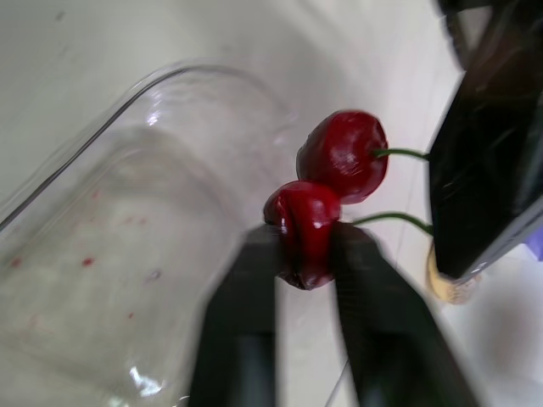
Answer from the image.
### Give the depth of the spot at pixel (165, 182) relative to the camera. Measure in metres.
From where the picture was taken, the spot at pixel (165, 182) is about 0.168 metres away.

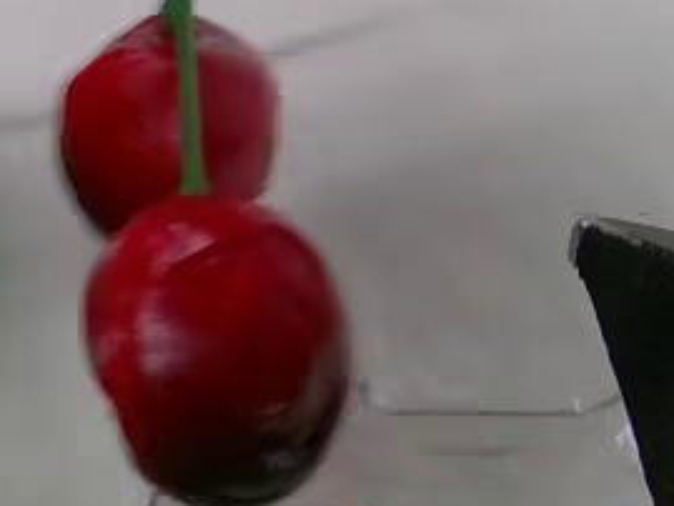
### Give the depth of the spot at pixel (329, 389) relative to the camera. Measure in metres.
From where the picture was taken, the spot at pixel (329, 389) is about 0.089 metres away.

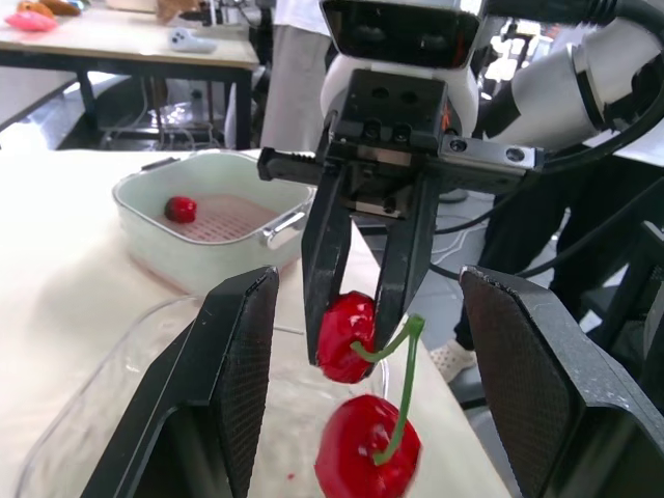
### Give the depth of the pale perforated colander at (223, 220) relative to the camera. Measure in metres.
From where the picture was taken, the pale perforated colander at (223, 220) is about 0.432 metres away.

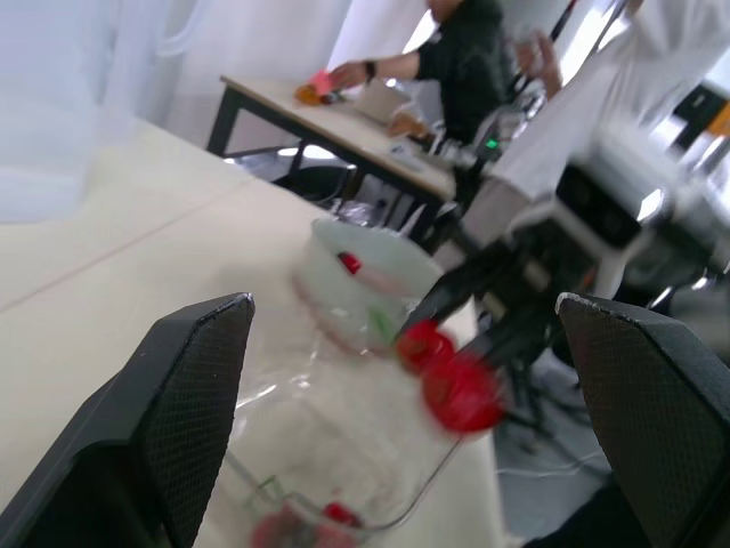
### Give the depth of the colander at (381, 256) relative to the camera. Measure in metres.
From where the picture was taken, the colander at (381, 256) is about 0.566 metres away.

